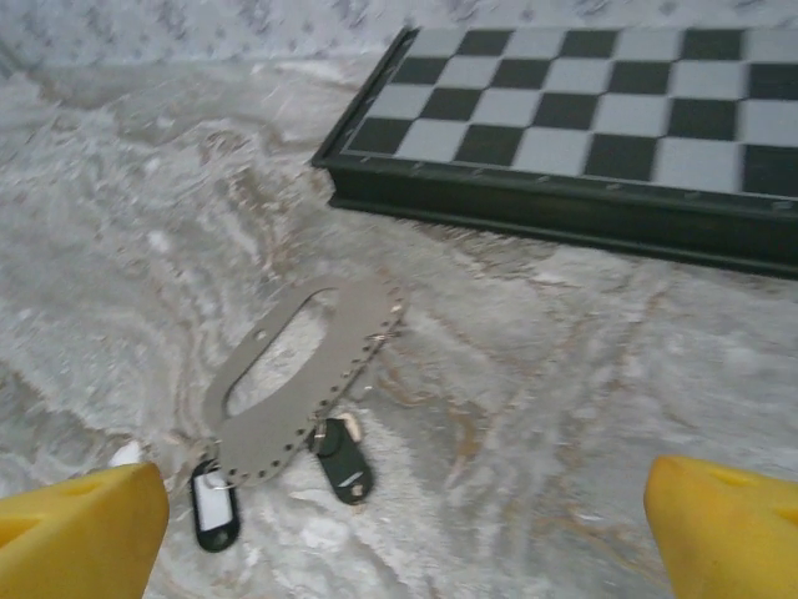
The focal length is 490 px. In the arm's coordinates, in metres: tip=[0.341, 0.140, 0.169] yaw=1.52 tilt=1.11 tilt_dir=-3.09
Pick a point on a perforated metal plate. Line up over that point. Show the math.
Perforated metal plate: at (262, 437)
Spot straight below the gripper: (479, 590)
Gap right in the picture ≈ -0.111 m
Gap up in the picture ≈ 0.078 m
Picture right, in the arm's axes = (cos(yaw), sin(yaw)) = (cos(1.52), sin(1.52)) = (0.051, 0.999)
Picture up, in the arm's axes = (-sin(yaw), cos(yaw)) = (-0.999, 0.051)
Move = gap right × picture right + gap up × picture up = -0.111 × (0.051, 0.999) + 0.078 × (-0.999, 0.051) = (-0.084, -0.107) m
New position = tip + move = (0.341, 0.140) + (-0.084, -0.107) = (0.257, 0.033) m
Length of the move = √((-0.084)² + (-0.107)²) = 0.136 m
Lined up before moving (within 0.02 m)? 0.136 ≥ 0.02, so no
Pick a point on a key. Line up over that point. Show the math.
Key: at (347, 471)
Spot straight below the gripper: (479, 590)
Gap right in the picture ≈ -0.061 m
Gap up in the picture ≈ 0.056 m
Picture right, in the arm's axes = (cos(yaw), sin(yaw)) = (cos(1.52), sin(1.52)) = (0.051, 0.999)
Picture up, in the arm's axes = (-sin(yaw), cos(yaw)) = (-0.999, 0.051)
Move = gap right × picture right + gap up × picture up = -0.061 × (0.051, 0.999) + 0.056 × (-0.999, 0.051) = (-0.059, -0.058) m
New position = tip + move = (0.341, 0.140) + (-0.059, -0.058) = (0.282, 0.082) m
Length of the move = √((-0.059)² + (-0.058)²) = 0.083 m
Lined up before moving (within 0.02 m)? 0.083 ≥ 0.02, so no
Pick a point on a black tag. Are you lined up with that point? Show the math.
Black tag: at (217, 523)
Spot straight below the gripper: (479, 590)
Gap right in the picture ≈ -0.130 m
Gap up in the picture ≈ 0.034 m
Picture right, in the arm's axes = (cos(yaw), sin(yaw)) = (cos(1.52), sin(1.52)) = (0.051, 0.999)
Picture up, in the arm's axes = (-sin(yaw), cos(yaw)) = (-0.999, 0.051)
Move = gap right × picture right + gap up × picture up = -0.130 × (0.051, 0.999) + 0.034 × (-0.999, 0.051) = (-0.041, -0.128) m
New position = tip + move = (0.341, 0.140) + (-0.041, -0.128) = (0.300, 0.012) m
Length of the move = √((-0.041)² + (-0.128)²) = 0.134 m
Lined up (within 0.02 m)? 0.134 ≥ 0.02, so no
